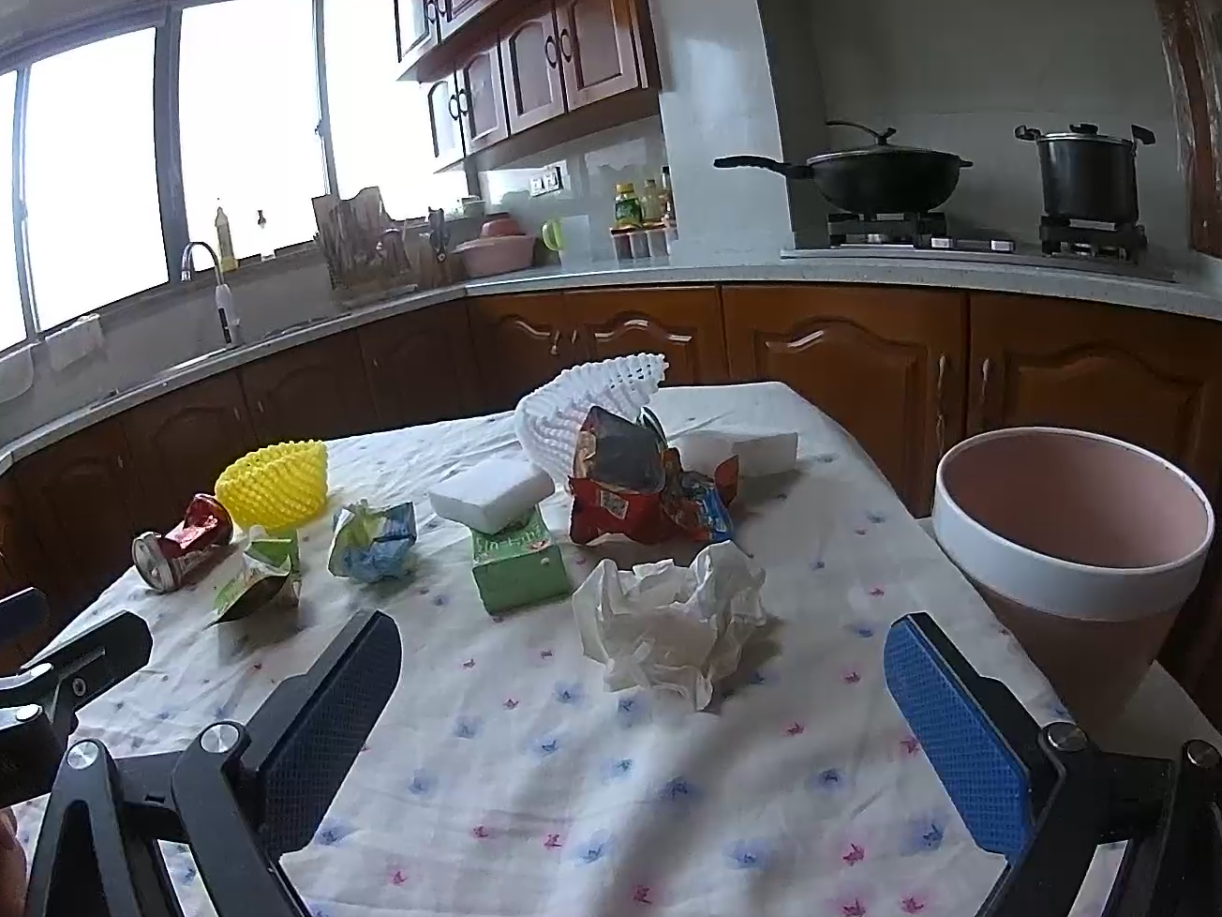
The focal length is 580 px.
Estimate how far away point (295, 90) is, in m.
1.621
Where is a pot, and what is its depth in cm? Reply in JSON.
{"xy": [881, 177], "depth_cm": 93.0}
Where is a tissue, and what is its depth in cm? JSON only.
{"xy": [667, 625], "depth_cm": 21.4}
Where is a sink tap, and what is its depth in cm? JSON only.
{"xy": [230, 325], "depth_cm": 142.0}
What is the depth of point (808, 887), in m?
0.136
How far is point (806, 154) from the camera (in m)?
1.174
